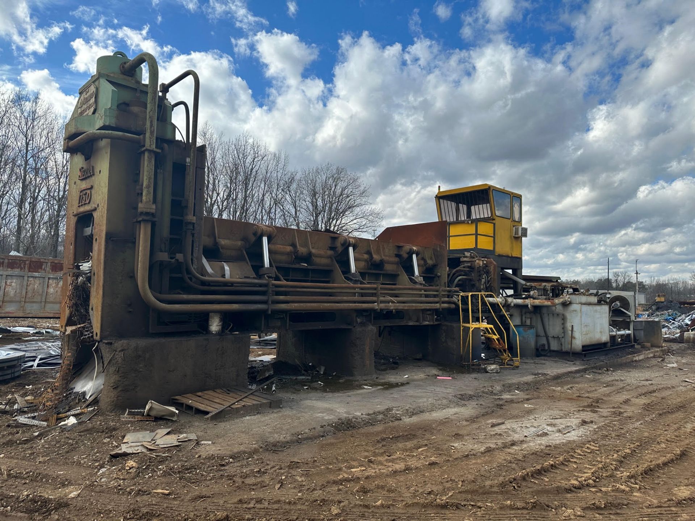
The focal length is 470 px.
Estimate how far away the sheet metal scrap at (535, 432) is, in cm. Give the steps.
Edge pixels: (525, 437), (546, 427)
True size ≈ 28.6 cm
Apparent size = √((546 - 525)² + (437 - 427)²) = 23 px
Depth = focal length · true size / apparent size = 470 · 28.6 / 23 = 584.4 cm
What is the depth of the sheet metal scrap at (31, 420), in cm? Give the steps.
Edge pixels: (15, 418), (47, 424)
True size ≈ 38.8 cm
Apparent size = √((47 - 15)² + (424 - 418)²) = 33 px
Depth = focal length · true size / apparent size = 470 · 38.8 / 33 = 552.6 cm
